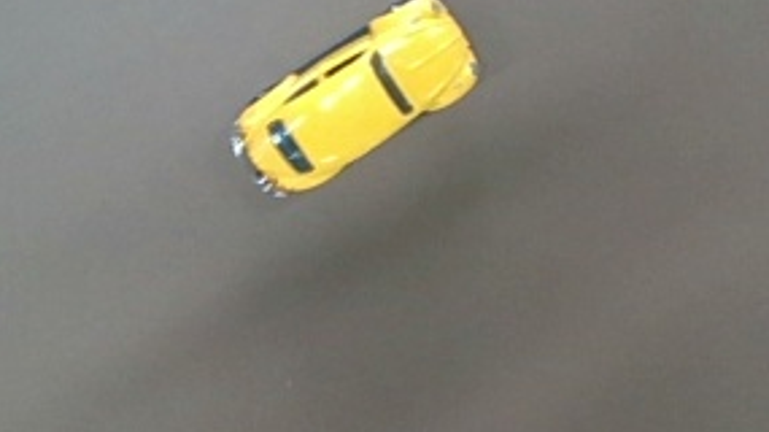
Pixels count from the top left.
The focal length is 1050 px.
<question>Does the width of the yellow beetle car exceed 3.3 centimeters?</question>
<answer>yes</answer>
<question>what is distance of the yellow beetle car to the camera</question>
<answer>43.7 centimeters</answer>
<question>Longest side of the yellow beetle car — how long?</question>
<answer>10.7 centimeters</answer>
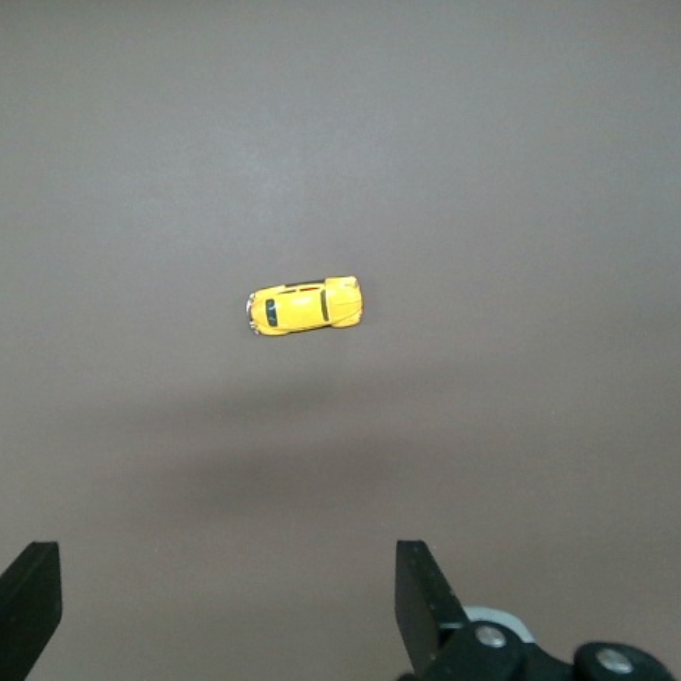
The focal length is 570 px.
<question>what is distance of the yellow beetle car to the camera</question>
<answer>53.1 centimeters</answer>
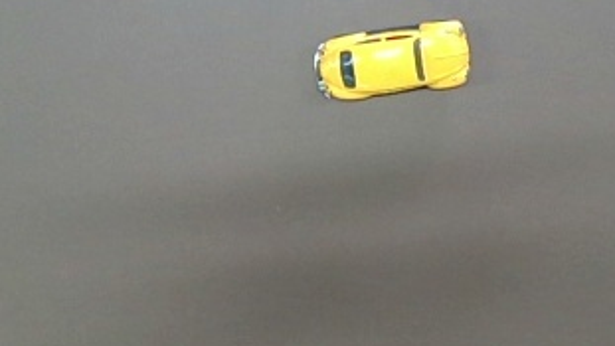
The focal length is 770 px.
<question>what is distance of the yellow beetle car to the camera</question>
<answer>53.1 centimeters</answer>
